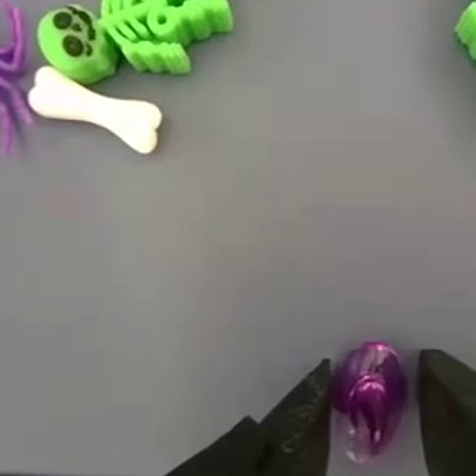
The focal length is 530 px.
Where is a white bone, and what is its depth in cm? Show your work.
Pixel: (59, 99)
Edge pixels: (34, 87), (157, 132)
Size in pixels = √((157 − 34)² + (132 − 87)²) = 131 px
Actual size ≈ 2.4 cm
Distance from the camera = focal length × actual size ÷ size in pixels = 530 × 2.4 ÷ 131 = 9.7 cm
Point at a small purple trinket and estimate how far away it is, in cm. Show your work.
Pixel: (370, 378)
Edge pixels: (357, 348), (384, 447)
Size in pixels = √((384 − 357)² + (447 − 348)²) = 103 px
Actual size ≈ 2.0 cm
Distance from the camera = focal length × actual size ÷ size in pixels = 530 × 2.0 ÷ 103 = 10.3 cm
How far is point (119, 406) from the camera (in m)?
0.107
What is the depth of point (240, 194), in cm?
10.6
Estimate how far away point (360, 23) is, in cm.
10.5
